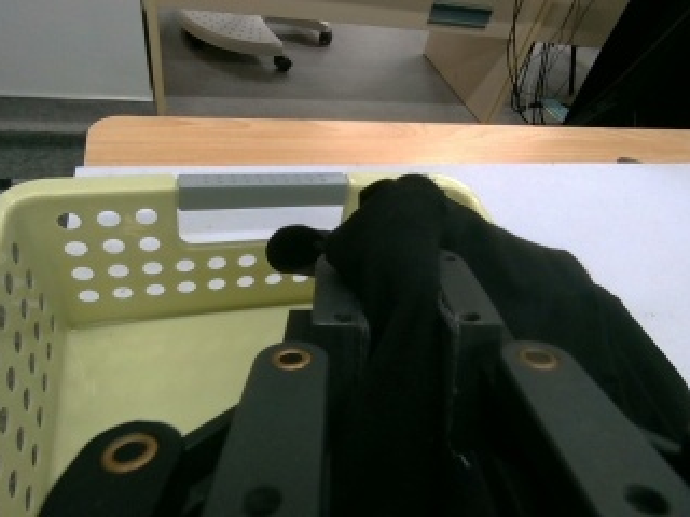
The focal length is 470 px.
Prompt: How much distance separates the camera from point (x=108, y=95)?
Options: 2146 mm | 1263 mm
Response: 1263 mm

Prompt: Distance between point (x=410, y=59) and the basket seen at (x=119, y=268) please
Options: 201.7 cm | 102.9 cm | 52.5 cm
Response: 201.7 cm

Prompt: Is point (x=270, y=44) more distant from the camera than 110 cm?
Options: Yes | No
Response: Yes

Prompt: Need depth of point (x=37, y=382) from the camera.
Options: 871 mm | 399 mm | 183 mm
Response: 183 mm

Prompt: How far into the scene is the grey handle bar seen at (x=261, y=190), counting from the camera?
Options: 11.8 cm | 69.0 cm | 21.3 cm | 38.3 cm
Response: 21.3 cm

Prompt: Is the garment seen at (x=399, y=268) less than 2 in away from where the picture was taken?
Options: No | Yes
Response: No

